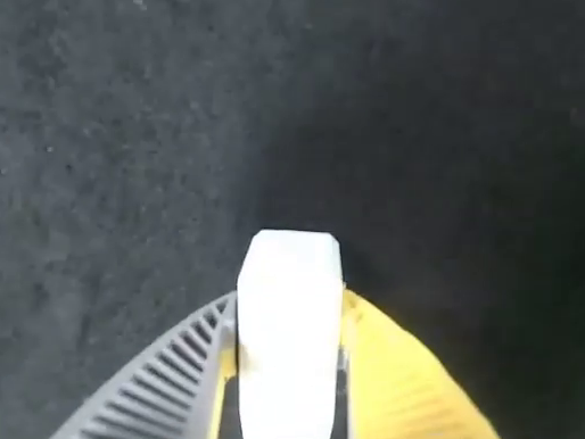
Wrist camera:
What is the depth value of pixel 301,80? Report lengths in cm. Just the number. Answer: 11.6
From this vantage point, how far off is the white blocky connector at 287,342? Report lengths in cm. Just the number. Answer: 11.1
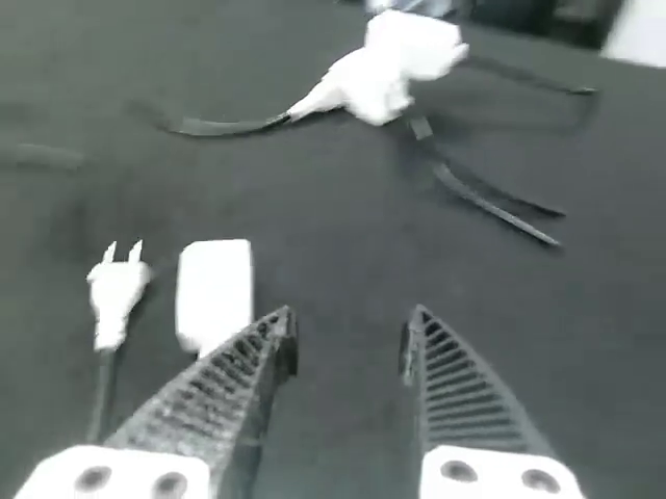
What is the depth value of pixel 586,469? Report lengths in cm. Just the number. Answer: 18.1
From this vantage point, how far off is the socket at 214,291? Report lengths in cm. Just the number. Answer: 21.0
